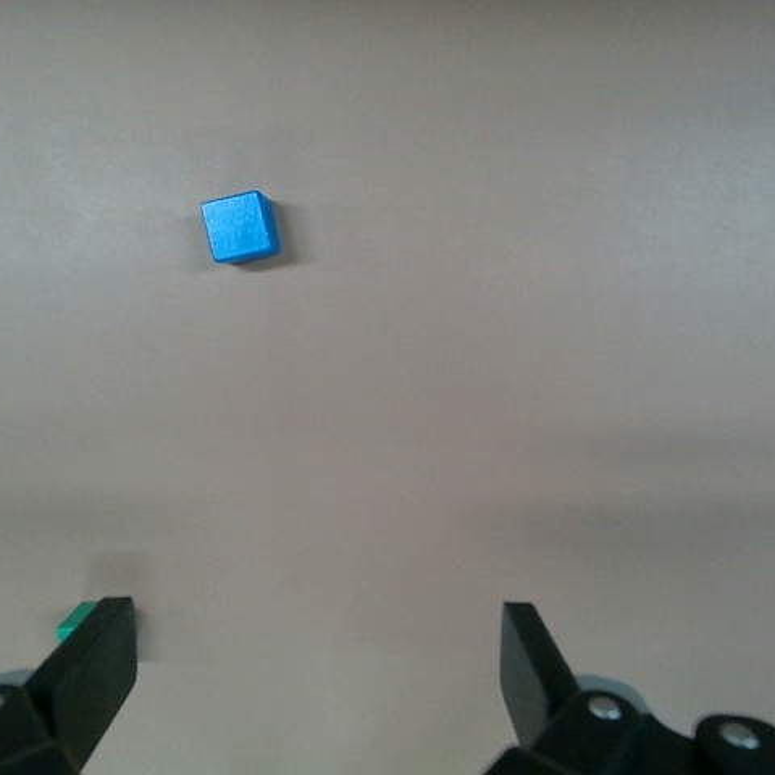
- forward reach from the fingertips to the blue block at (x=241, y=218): 36.3 centimeters
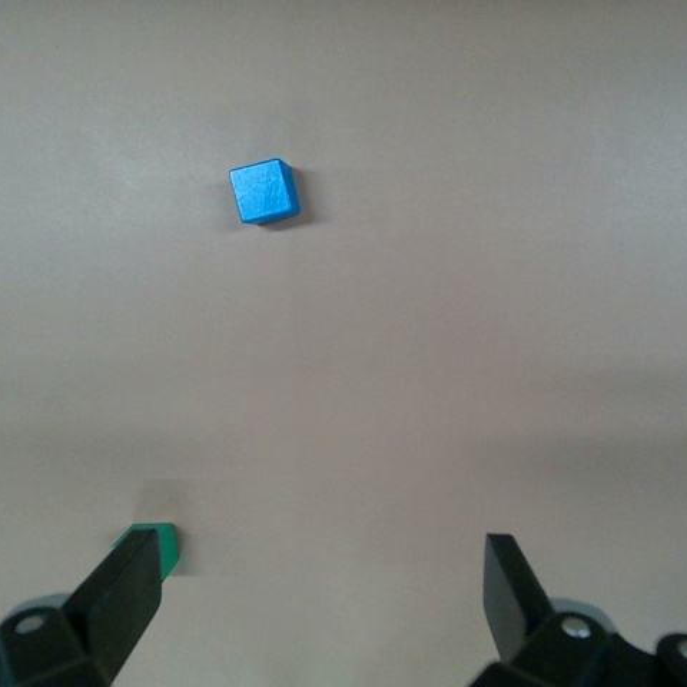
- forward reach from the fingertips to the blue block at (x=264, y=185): 36.2 centimeters
